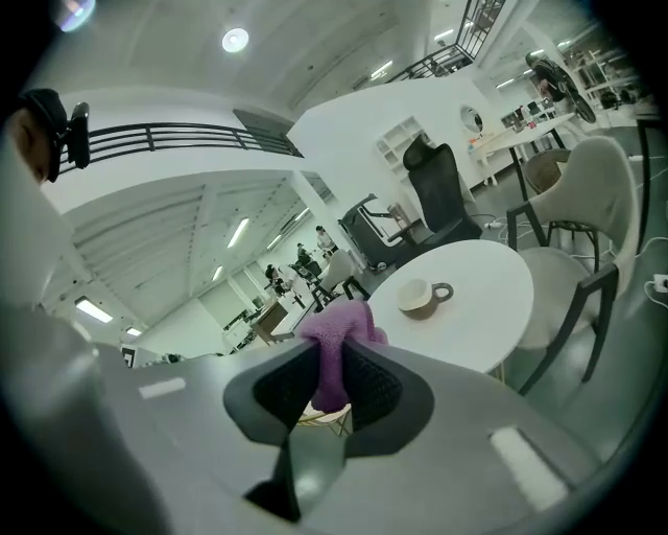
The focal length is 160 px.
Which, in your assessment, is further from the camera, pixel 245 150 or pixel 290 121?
pixel 290 121

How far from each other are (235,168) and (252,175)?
33.3cm

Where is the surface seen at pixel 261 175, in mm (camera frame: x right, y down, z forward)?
(-1116, -1321, 2113)

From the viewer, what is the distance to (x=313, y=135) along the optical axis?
294.7cm

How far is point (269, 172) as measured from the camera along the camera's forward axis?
7.292 ft

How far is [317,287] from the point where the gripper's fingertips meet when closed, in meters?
1.343

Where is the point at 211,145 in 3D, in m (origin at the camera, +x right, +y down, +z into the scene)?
(-1.679, -1.578, 1.529)

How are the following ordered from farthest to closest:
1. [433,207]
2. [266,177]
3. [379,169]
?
[379,169] > [266,177] > [433,207]

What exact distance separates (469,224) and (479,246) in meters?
0.510

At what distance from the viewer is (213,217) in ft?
7.910

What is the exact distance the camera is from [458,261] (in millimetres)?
389

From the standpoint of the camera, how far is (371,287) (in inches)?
85.78

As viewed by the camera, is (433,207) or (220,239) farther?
(220,239)

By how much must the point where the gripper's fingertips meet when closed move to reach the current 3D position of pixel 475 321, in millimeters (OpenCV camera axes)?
(267, 58, 116)

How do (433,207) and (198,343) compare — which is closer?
(433,207)

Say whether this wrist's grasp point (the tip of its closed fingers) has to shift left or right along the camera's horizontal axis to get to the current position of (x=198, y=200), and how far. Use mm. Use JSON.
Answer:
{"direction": "left", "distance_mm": 1916}

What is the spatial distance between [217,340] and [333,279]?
5285 mm

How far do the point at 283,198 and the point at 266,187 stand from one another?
930mm

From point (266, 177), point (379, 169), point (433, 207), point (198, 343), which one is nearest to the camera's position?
point (433, 207)

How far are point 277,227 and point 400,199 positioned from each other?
3808mm

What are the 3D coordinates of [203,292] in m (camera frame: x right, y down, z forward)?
(-4.427, 1.038, 4.363)

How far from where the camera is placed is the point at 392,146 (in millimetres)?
2470

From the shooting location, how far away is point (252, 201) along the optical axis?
2.956m

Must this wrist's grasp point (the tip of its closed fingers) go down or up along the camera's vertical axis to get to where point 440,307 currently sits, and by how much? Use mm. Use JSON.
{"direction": "down", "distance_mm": 54}

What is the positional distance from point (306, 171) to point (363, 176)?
47.31 inches

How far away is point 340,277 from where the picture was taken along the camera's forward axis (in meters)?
1.380

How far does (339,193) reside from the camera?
3.311 meters
